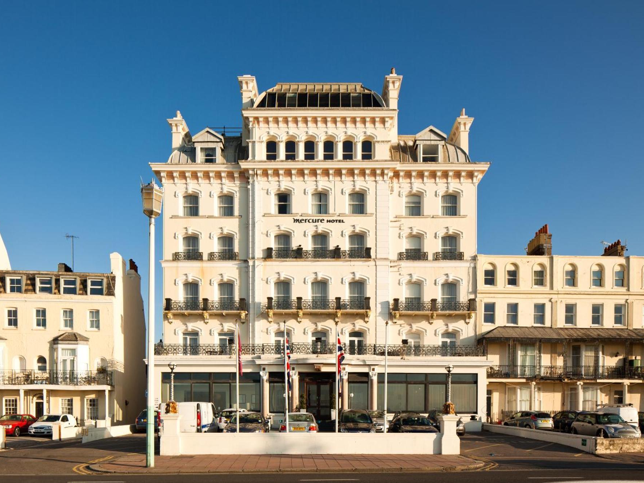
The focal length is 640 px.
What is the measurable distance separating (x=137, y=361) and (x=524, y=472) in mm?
37356

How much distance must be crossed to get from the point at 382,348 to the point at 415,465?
21.5 metres

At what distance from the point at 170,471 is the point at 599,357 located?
1351 inches

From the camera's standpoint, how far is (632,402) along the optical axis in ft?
148

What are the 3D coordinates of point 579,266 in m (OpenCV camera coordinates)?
(18.54, 1.77, 46.15)

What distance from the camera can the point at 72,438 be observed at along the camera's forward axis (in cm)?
3441

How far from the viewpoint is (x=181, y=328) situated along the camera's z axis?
43505 millimetres

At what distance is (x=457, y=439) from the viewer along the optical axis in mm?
24761

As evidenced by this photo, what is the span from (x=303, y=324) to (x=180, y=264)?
9.38 meters

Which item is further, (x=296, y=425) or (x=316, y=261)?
(x=316, y=261)

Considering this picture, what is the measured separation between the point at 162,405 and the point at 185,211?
16751 mm

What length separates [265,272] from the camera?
43630 millimetres

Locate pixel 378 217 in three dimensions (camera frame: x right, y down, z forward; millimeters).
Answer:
(3876, -1629, 44069)

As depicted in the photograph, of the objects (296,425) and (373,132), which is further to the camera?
(373,132)

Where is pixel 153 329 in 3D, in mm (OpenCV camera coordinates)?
(-5634, 2949, 21255)

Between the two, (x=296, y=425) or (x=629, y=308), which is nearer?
(x=296, y=425)

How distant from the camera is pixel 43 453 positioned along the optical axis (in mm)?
25602

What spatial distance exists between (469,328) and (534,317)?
5.51 m

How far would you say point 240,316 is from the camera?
1702 inches

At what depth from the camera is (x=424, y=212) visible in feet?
147

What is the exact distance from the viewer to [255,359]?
1633 inches
